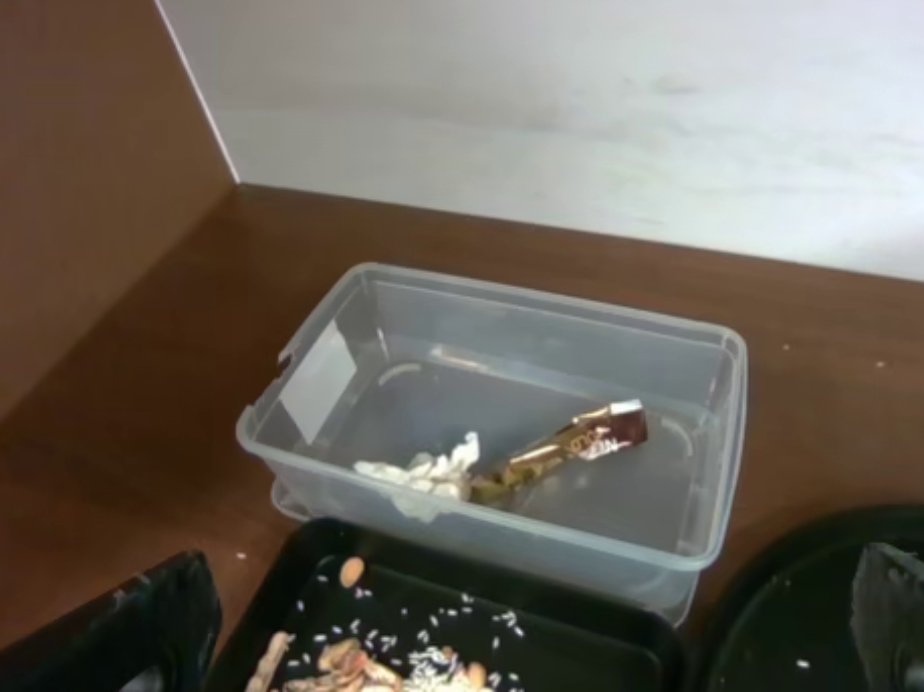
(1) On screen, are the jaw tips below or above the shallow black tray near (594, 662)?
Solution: Above.
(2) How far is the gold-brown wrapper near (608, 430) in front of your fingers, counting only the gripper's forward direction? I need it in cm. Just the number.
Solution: 35
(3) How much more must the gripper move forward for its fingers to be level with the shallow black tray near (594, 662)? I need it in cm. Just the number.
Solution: 22
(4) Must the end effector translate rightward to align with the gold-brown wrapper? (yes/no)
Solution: Yes.
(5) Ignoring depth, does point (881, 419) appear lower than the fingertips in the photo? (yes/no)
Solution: No.
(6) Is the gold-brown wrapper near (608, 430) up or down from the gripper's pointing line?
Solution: down
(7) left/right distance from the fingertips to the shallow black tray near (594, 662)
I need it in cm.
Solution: right: 3
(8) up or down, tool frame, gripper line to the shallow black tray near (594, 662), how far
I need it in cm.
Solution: down: 29
